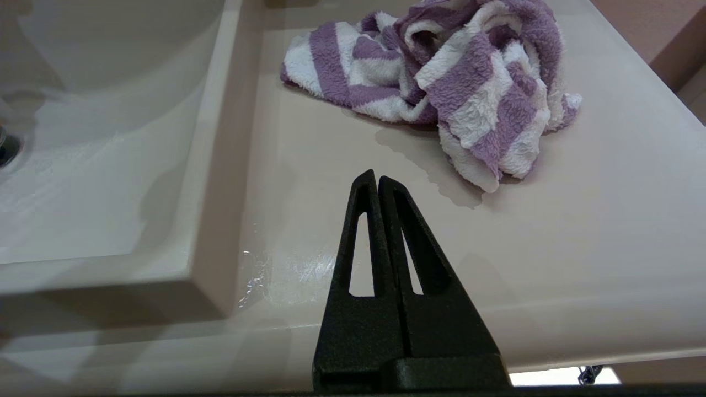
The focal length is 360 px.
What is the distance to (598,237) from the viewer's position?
0.23 m

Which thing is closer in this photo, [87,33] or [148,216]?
[148,216]

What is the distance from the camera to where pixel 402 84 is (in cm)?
27.7

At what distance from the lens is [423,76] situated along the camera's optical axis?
0.24 meters

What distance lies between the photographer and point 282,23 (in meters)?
0.38

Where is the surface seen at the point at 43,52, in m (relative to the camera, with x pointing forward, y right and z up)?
(0.386, -0.342, 0.162)

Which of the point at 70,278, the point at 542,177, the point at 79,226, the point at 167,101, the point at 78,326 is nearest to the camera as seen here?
the point at 70,278

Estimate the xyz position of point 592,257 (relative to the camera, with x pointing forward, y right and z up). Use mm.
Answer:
(225, 152, -37)

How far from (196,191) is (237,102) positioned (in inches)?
3.75

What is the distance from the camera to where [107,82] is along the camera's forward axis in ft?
1.31

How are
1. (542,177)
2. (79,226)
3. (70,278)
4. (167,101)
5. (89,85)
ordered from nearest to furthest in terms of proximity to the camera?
(70,278)
(542,177)
(79,226)
(167,101)
(89,85)

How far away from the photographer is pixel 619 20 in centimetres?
50.7

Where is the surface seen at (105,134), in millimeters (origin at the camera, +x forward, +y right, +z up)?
(367, -261, 68)

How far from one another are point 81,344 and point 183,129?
0.20 metres

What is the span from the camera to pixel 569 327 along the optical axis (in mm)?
208

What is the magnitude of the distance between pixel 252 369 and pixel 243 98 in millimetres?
197

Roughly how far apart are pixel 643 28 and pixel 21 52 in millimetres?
808

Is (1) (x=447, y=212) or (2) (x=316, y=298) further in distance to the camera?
(1) (x=447, y=212)

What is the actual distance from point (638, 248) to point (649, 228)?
0.02m

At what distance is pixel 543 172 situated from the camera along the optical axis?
0.26 meters

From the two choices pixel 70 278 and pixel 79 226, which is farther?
pixel 79 226

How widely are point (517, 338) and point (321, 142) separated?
19.4 centimetres

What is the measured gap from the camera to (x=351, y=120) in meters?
0.30
